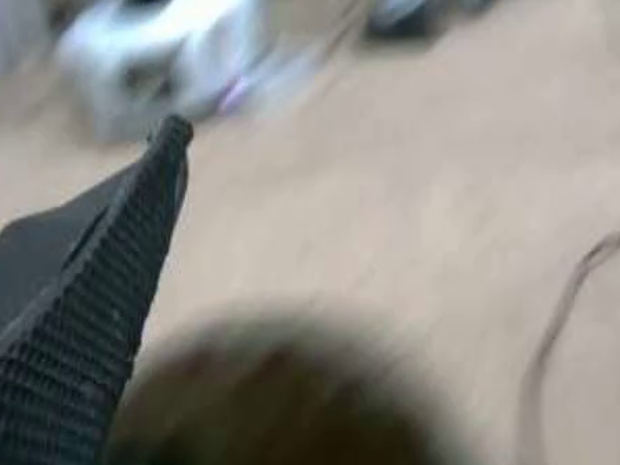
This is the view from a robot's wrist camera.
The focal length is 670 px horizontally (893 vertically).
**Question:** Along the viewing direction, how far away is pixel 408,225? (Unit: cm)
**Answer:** 127.0

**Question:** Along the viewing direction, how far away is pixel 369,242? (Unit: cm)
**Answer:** 126.8

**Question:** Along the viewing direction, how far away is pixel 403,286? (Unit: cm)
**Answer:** 113.1

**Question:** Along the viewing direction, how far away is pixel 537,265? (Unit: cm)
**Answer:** 106.3

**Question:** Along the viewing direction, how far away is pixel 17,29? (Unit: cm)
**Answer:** 278.3

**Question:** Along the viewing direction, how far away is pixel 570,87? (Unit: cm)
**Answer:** 151.6

